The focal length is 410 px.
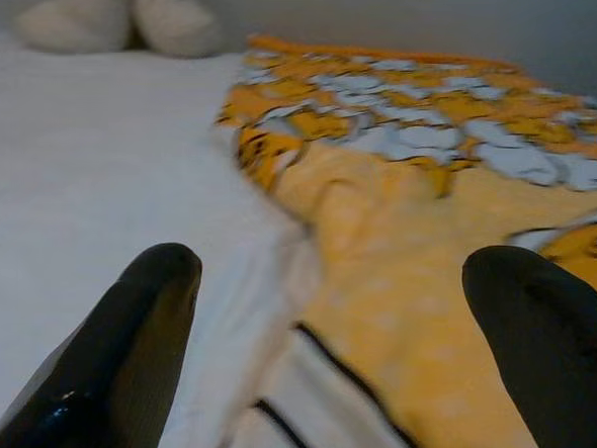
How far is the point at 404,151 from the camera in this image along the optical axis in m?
0.514

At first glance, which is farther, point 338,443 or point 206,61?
point 206,61

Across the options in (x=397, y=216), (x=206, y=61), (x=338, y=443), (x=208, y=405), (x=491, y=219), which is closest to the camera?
(x=338, y=443)

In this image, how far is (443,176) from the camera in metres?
0.458

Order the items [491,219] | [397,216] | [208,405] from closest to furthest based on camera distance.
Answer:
1. [208,405]
2. [397,216]
3. [491,219]

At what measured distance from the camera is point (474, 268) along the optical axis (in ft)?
0.322

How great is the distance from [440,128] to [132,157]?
0.427 metres

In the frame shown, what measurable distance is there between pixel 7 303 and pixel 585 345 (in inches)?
12.73

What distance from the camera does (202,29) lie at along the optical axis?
93.9 centimetres

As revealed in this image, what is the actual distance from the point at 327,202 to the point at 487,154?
0.310 meters

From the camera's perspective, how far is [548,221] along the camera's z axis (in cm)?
37.3

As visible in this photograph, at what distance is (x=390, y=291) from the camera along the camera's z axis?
23.5cm

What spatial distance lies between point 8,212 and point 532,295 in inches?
16.67

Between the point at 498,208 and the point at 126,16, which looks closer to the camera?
the point at 498,208

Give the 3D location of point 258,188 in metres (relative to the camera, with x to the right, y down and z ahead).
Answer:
(-0.042, -0.037, 0.430)

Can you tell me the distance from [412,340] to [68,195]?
0.354 m

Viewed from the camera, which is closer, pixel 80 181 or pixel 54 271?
pixel 54 271

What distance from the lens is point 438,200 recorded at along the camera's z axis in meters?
0.408

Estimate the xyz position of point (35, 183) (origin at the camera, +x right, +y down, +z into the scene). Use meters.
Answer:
(-0.269, -0.041, 0.418)

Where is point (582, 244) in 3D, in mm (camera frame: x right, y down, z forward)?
(235, 17, 333)

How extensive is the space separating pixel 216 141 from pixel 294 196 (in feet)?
0.664

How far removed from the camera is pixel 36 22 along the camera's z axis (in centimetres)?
92.2

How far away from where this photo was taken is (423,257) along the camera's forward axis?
264 millimetres
